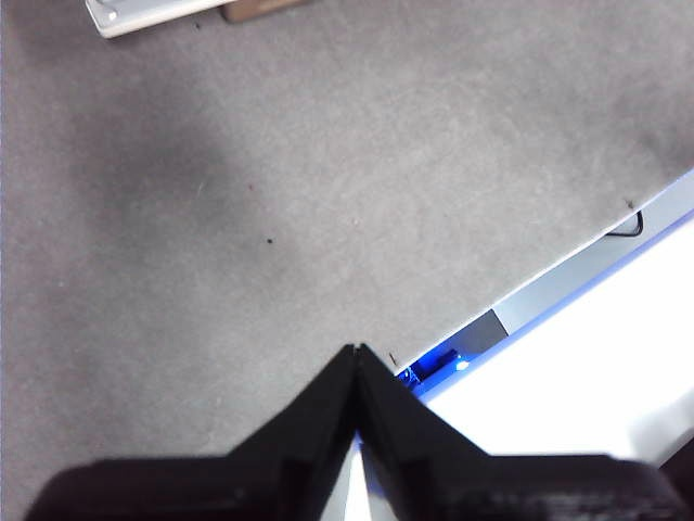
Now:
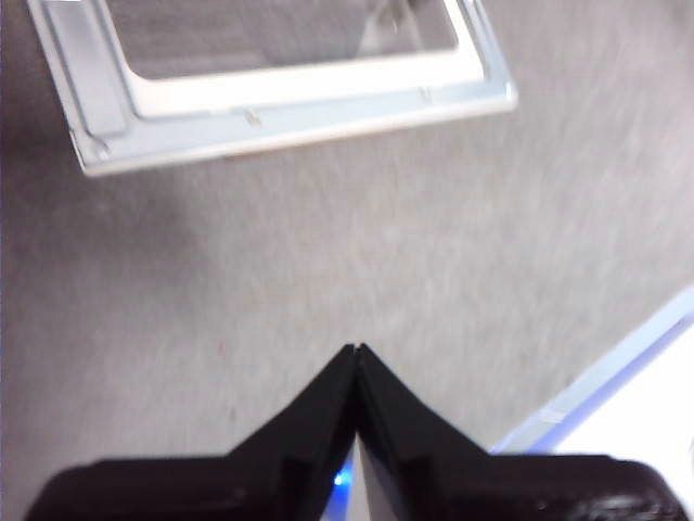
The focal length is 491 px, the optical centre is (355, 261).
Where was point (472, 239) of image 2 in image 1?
[500, 68]
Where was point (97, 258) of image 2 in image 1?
[136, 119]
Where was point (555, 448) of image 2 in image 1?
[622, 274]
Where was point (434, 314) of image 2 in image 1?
[462, 146]
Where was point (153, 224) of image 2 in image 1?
[178, 87]
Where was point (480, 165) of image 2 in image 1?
out of view
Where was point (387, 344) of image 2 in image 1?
[413, 177]
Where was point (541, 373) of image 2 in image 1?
[597, 198]
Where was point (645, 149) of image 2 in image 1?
out of view
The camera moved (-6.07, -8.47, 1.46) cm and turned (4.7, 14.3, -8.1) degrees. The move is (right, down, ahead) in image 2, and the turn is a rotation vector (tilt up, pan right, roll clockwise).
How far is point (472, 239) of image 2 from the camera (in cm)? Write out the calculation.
In image 1: (500, 68)
Lens distortion: small
Corrected for the turn = (500, 68) rotated by (-4.7, -14.3, 8.1) degrees = (393, 133)
Parallax in y = 133 − 239 = -106 px
Pixels from centre = 133 − 261 = -128 px
Depth = (focal length × move down − pixels from centre × move ahead) ÷ parallax = (491 × (-8.47) − (-128) × 1.46) ÷ (-106) = (-4158.77 − (-186.88)) ÷ (-106) = -3971.89 ÷ (-106) = 37.5 cm
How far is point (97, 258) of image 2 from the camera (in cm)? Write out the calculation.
In image 1: (136, 119)
Lens distortion: small
Corrected for the turn = (136, 119) rotated by (-4.7, -14.3, 8.1) degrees = (0, 101)
Parallax in y = 101 − 258 = -157 px
Pixels from centre = 101 − 261 = -160 px
Depth = (focal length × move down − pixels from centre × move ahead) ÷ parallax = (491 × (-8.47) − (-160) × 1.46) ÷ (-157) = (-4158.77 − (-233.6)) ÷ (-157) = -3925.17 ÷ (-157) = 25.0 cm
